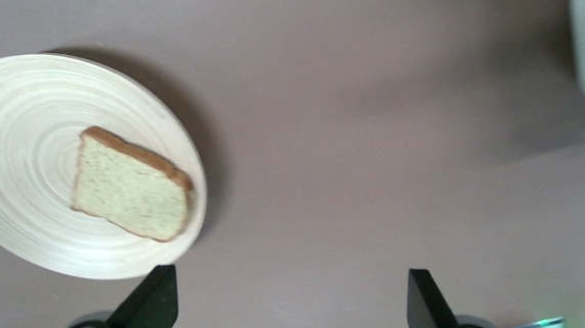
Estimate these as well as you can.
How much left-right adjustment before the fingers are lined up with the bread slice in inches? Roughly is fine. The lateral offset of the bread slice from the gripper fingertips is 8 in to the left.
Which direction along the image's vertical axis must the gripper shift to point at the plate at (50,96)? For pointing at the plate, the required shift in the wrist image is up.
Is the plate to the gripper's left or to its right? Relative to the gripper, the plate is on the left.
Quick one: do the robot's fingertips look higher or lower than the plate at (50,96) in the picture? The robot's fingertips are lower in the picture.
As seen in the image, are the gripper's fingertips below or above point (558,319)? In the image, the gripper's fingertips are above point (558,319).
